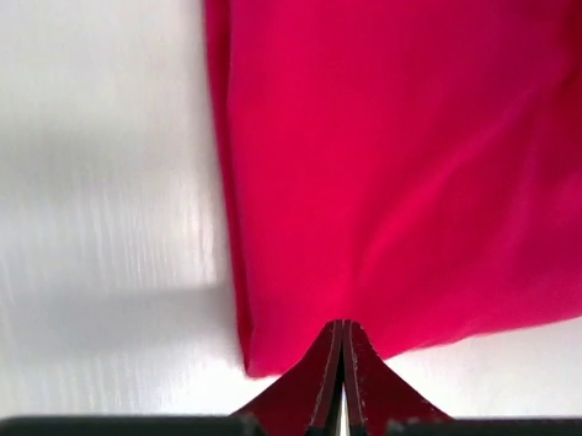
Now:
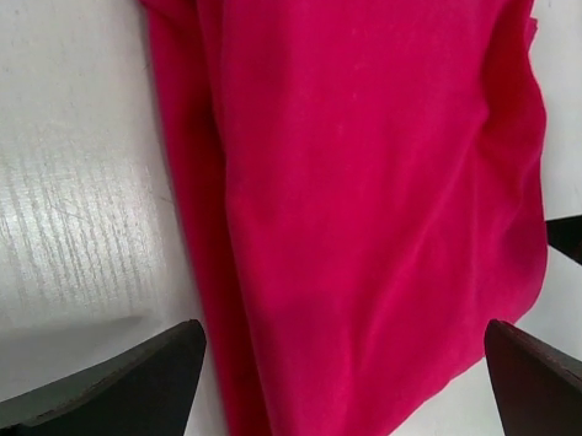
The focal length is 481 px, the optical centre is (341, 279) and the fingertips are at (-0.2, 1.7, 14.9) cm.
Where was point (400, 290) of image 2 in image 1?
[418, 212]
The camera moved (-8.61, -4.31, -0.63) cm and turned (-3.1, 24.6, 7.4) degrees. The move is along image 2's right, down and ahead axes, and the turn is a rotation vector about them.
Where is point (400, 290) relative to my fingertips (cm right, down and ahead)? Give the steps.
Match in image 1: (418, 212)
Lens distortion: small
Corrected for the turn = (418, 212) rotated by (3.1, -24.6, -7.4) degrees = (196, 187)
Disparity in x = 196 − 400 = -204 px
Pixels from centre = 196 − 341 = -145 px
Depth = (focal length × move right − pixels from centre × move ahead) / disparity = (481 × (-8.61) − (-145) × (-0.63)) / (-204) = (-4141.41 − 91.35) / (-204) = -4232.76 / (-204) = 20.7 cm
Right of the camera = (x − centre x) × depth / focal length = (400 − 341) × 20.7 / 481 = 2.5 cm
Down from the camera = (y − centre y) × depth / focal length = (290 − 279) × 20.7 / 481 = 0.5 cm
Offset = (right, down, depth) − fingertips = (2.5, 0.5, 20.7) − (-0.2, 1.7, 14.9) = (2.7, -1.2, 5.8) cm
Between the fingers? no
